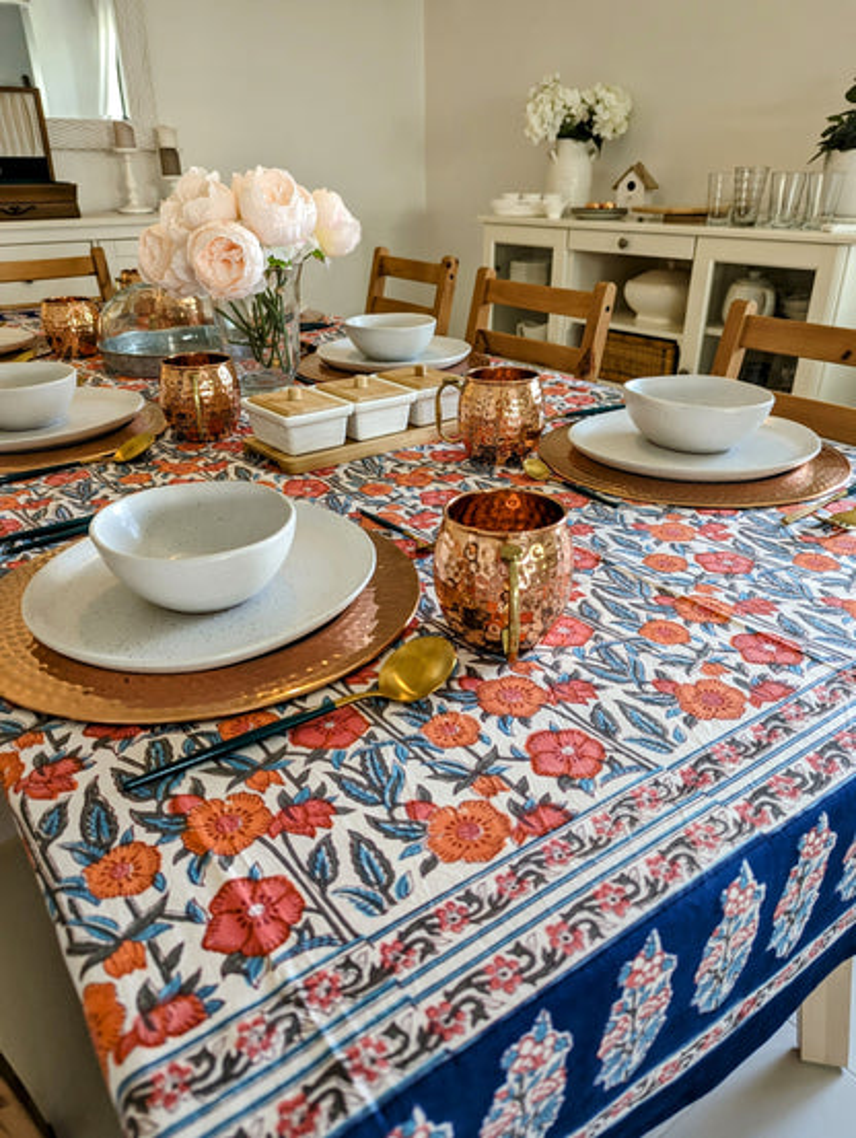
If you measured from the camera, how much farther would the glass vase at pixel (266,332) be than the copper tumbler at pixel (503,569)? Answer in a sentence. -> The glass vase at pixel (266,332) sits deeper in the scene than the copper tumbler at pixel (503,569), by 25.1 inches.
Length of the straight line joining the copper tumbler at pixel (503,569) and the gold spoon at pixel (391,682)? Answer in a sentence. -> The estimated distance from the gold spoon at pixel (391,682) to the copper tumbler at pixel (503,569) is 4.2 inches.
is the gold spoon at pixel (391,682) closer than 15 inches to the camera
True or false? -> False.
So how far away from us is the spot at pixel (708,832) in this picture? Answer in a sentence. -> The distance from the camera to the spot at pixel (708,832) comes out to 24.0 inches.
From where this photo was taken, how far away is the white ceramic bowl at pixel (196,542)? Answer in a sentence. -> Relative to the camera, the white ceramic bowl at pixel (196,542) sits at a depth of 33.0 inches.
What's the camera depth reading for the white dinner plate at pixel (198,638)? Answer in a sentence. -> The estimated depth of the white dinner plate at pixel (198,638) from the camera is 29.1 inches.
